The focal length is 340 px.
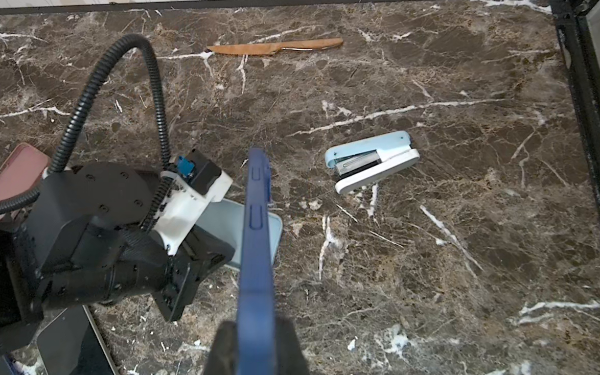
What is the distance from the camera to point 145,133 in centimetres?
49.2

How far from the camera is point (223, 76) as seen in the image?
509 millimetres

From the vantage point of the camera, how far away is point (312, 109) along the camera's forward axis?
1.577 feet

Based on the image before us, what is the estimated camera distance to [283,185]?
0.453m

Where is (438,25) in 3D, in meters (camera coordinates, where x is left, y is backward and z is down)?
(-0.198, -0.504, -0.221)

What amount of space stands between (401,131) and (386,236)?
0.119 m

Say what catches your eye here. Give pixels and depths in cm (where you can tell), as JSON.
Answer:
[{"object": "phone", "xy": [257, 236]}, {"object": "wooden knife", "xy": [276, 47], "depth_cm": 51.1}]

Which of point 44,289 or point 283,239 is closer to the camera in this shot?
point 44,289

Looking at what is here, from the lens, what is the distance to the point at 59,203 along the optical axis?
8.14 inches

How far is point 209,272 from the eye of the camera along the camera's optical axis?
0.395 metres

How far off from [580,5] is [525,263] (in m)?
0.374

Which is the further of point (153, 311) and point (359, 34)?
point (359, 34)

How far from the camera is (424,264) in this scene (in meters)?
0.416

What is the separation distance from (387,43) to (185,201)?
0.364 m

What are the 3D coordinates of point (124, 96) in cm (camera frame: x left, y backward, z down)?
(28.6, -51.5, -13.8)

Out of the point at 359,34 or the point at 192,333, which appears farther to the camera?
the point at 359,34

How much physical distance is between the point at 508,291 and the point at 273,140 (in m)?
0.306

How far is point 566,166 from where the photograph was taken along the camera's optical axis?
1.422 feet
